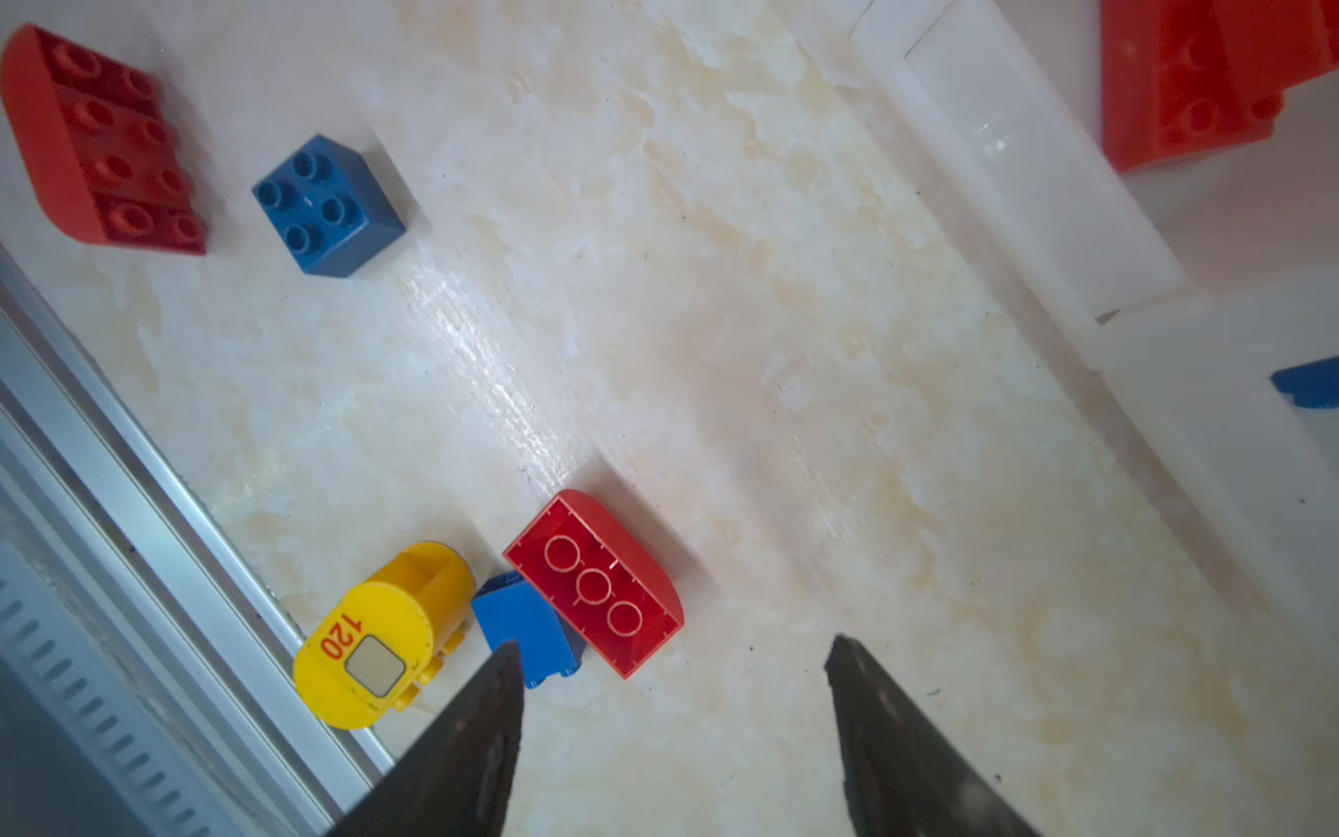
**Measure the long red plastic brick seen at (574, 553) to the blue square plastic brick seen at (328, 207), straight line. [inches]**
5.5 inches

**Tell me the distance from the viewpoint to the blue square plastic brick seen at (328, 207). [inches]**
6.3 inches

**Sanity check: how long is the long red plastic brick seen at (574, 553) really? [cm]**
6.4 centimetres

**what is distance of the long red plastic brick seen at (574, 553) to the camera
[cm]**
17.4 centimetres

